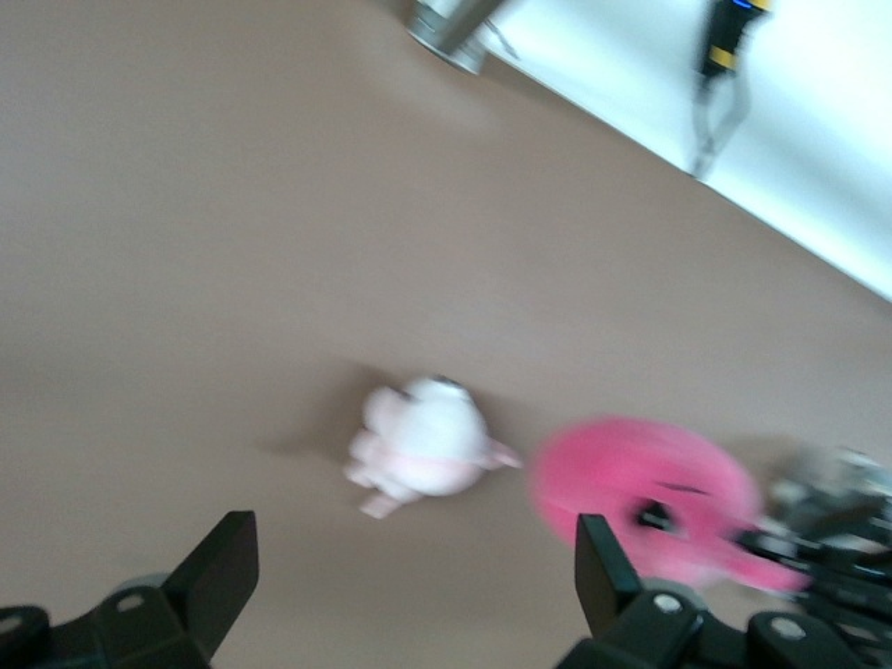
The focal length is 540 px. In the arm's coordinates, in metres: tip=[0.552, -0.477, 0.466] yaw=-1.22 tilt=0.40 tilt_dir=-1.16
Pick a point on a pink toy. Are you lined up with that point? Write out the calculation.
Pink toy: pixel (423, 445)
Going straight down, the gripper lands at: (277, 374)
Gap right in the picture ≈ 0.139 m
Gap up in the picture ≈ -0.077 m
Picture right, in the arm's axes = (cos(yaw), sin(yaw)) = (cos(-1.22), sin(-1.22)) = (0.344, -0.939)
Picture up, in the arm's axes = (-sin(yaw), cos(yaw)) = (0.939, 0.344)
Move = gap right * picture right + gap up * picture up = 0.139 * (0.344, -0.939) + (-0.077) * (0.939, 0.344) = (-0.024, -0.157) m
New position = tip + move = (0.552, -0.477) + (-0.024, -0.157) = (0.528, -0.634) m
Length of the move = sqrt((-0.024)^2 + (-0.157)^2) = 0.159 m
Lined up (within 0.02 m)? 0.159 >= 0.02, so no
